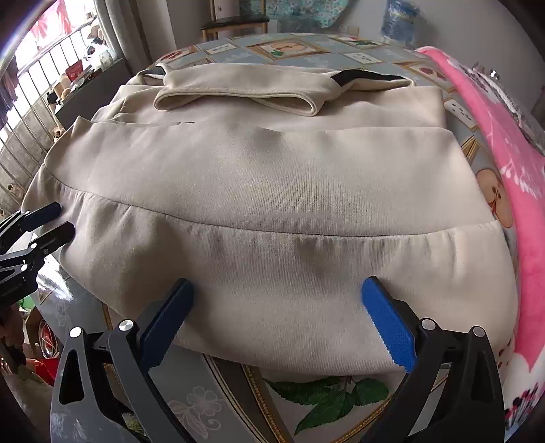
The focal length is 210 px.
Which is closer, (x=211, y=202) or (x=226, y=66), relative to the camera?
(x=211, y=202)

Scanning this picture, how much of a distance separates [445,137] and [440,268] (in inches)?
4.76

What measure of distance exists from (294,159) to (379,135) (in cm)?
7.4

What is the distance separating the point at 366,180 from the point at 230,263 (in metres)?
0.089

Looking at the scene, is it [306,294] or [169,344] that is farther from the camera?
[306,294]

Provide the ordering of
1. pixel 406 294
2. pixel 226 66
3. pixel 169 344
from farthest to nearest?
pixel 226 66 > pixel 406 294 > pixel 169 344

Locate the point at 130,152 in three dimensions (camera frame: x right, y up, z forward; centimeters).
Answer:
(-12.3, 5.9, 13.7)

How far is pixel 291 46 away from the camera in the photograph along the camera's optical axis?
0.306 meters

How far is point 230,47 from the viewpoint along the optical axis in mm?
322

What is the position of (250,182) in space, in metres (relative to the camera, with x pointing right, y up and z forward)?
(-0.016, 0.024, 0.118)

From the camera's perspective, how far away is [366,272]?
10.0 cm

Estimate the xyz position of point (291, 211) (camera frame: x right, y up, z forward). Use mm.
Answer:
(7, 7, 110)

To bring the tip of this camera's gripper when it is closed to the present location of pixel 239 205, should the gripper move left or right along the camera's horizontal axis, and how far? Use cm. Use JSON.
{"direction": "left", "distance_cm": 2.2}

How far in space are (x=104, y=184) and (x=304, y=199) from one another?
0.156m

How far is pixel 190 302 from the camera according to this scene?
9.8cm

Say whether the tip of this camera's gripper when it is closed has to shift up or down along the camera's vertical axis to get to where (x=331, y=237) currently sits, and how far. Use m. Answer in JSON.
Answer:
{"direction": "up", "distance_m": 0.030}

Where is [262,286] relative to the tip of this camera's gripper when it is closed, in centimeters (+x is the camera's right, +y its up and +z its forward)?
(-0.9, 0.5, -2.9)

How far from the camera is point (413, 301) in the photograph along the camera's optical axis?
92 millimetres

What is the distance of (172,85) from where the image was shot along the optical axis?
17.9 centimetres

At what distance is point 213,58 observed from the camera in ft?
0.959

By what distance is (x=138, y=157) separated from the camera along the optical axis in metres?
0.132

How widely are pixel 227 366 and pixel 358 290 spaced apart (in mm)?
85

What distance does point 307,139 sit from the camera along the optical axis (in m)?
0.136

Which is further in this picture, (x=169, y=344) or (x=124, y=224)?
(x=124, y=224)

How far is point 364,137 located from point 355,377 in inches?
6.32

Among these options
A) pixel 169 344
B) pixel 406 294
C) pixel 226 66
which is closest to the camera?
pixel 169 344

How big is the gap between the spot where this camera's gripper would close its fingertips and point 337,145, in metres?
0.098
